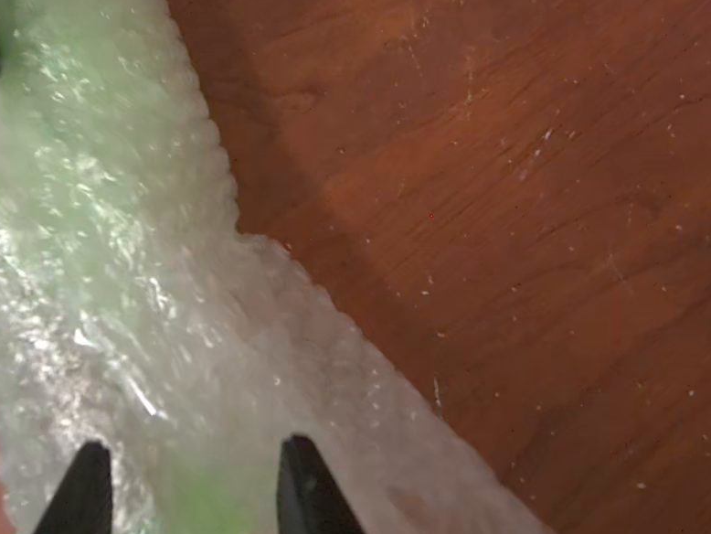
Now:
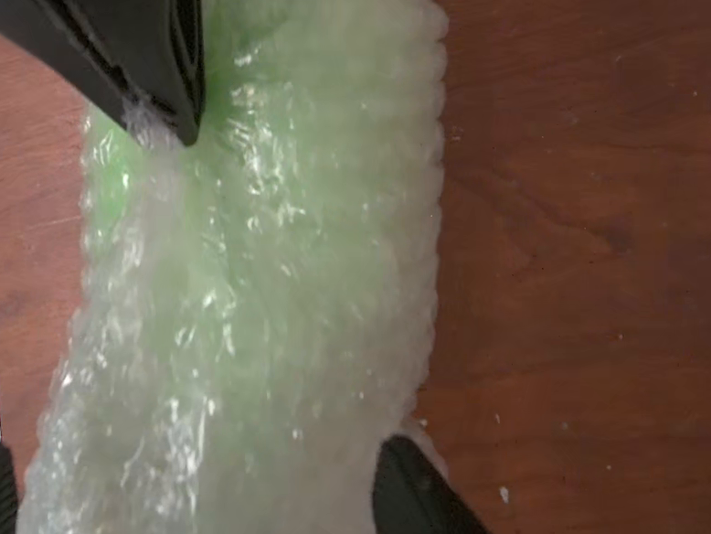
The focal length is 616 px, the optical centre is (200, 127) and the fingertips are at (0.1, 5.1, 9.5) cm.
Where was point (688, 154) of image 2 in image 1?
[335, 17]
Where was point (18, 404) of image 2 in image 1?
out of view
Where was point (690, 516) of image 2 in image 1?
[426, 244]
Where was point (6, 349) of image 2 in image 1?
out of view
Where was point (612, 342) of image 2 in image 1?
[339, 157]
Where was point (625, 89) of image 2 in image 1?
out of view
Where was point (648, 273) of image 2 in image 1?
[342, 103]
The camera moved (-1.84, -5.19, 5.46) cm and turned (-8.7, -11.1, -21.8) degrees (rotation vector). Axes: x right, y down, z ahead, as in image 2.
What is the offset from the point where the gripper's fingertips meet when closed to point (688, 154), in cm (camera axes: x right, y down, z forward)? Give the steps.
Match in image 1: (335, 17)
Lens distortion: small
Corrected for the turn = (335, 17) rotated by (8.7, 11.1, 21.8) degrees = (526, -3)
Disparity in x = 526 − 688 = -162 px
Pixels from centre = 526 − 200 = 326 px
Depth = (focal length × move right − pixels from centre × move ahead) ÷ disparity = (616 × (-1.84) − 326 × 5.46) ÷ (-162) = (-1133.44 − 1779.96) ÷ (-162) = -2913.4 ÷ (-162) = 18.0 cm
Right of the camera = (x − centre x) × depth ÷ focal length = (688 − 200) × 18.0 ÷ 616 = 14.3 cm
Down from the camera = (y − centre y) × depth ÷ focal length = (154 − 127) × 18.0 ÷ 616 = 0.8 cm
Offset = (right, down, depth) − fingertips = (14.3, 0.8, 18.0) − (0.1, 5.1, 9.5) = (14.2, -4.3, 8.5) cm
Is that point where the fingertips would close? no
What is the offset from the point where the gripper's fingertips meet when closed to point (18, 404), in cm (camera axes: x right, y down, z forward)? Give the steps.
Match in image 1: out of view, so can't triangulate
Depth by eye ≈ 20.7 cm
Right of the camera ≈ -6.1 cm
Down from the camera ≈ 8.7 cm
Offset = (right, down, depth) − fingertips = (-6.1, 8.7, 20.7) − (0.1, 5.1, 9.5) = (-6.2, 3.6, 11.2) cm
Is that point where the fingertips would close? no
